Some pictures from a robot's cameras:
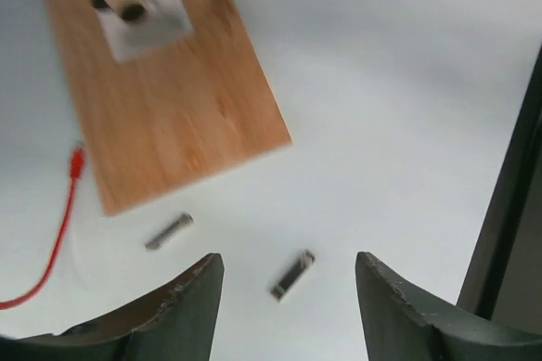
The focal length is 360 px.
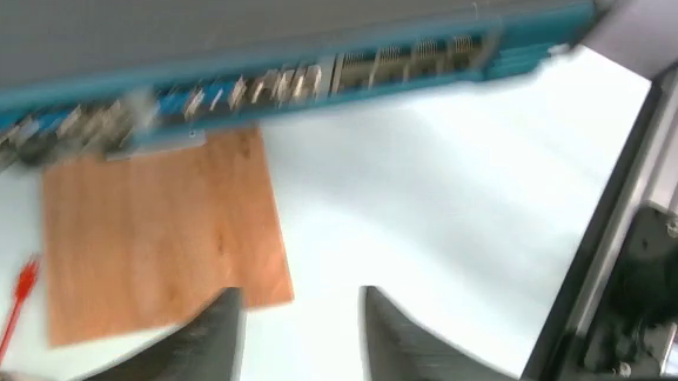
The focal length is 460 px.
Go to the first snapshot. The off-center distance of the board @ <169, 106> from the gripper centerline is 13.7 centimetres to the left.
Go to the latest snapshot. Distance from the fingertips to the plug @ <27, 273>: 37.5 centimetres.
